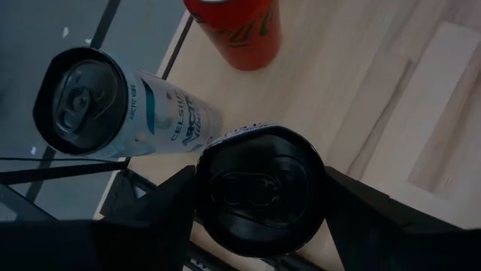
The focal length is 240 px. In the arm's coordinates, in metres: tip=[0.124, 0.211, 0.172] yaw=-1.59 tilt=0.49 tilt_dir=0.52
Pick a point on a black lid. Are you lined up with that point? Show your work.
Black lid: pixel (258, 187)
Spot straight below the gripper: (264, 180)
Offset right in the image: about 0.000 m
Offset up in the image: about -0.002 m
Image right, in the arm's axes = (cos(yaw), sin(yaw)) = (cos(-1.59), sin(-1.59)) = (-0.019, -1.000)
Image up, in the arm's axes = (-sin(yaw), cos(yaw)) = (1.000, -0.019)
Move = offset right * image right + offset up * image up = 0.000 * (-0.019, -1.000) + (-0.002) * (1.000, -0.019) = (-0.002, 0.000) m
Target = tip + move = (0.124, 0.211) + (-0.002, 0.000) = (0.122, 0.211) m
Distance to move = sqrt((-0.002)^2 + 0.000^2) = 0.002 m
Lined up (within 0.02 m)? 0.002 < 0.02, so yes
